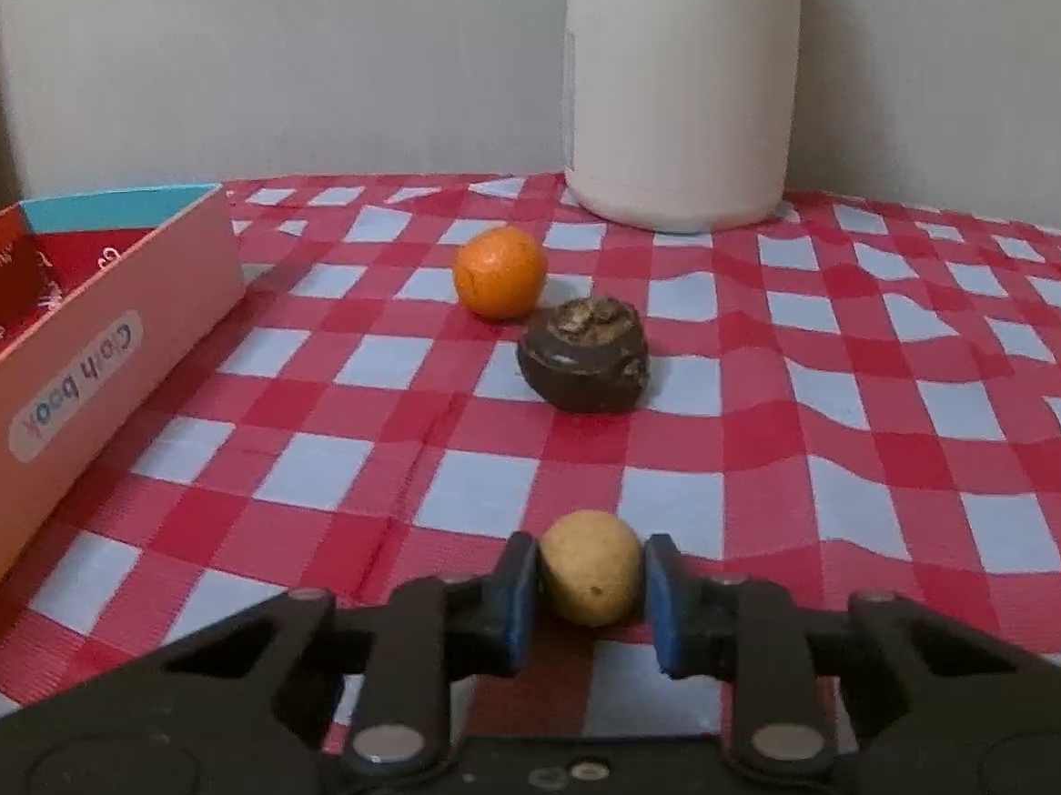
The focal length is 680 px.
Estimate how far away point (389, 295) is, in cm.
29.5
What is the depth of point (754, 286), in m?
0.303
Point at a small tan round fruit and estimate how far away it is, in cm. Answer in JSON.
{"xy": [590, 580], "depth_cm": 12.8}
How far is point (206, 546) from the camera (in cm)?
17.2
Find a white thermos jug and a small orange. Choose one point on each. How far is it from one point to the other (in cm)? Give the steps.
White thermos jug: pixel (681, 35), depth ≈ 29.2 cm
Small orange: pixel (499, 271), depth ≈ 25.8 cm
Gap across the image ≈ 14.7 cm
Depth gap = 29.2 - 25.8 = 3.4 cm
Distance = √(gap across the image² + depth gap²) = √(14.7² + 3.4²) = 15.1 cm
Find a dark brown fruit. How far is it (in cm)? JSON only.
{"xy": [586, 366], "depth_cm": 21.6}
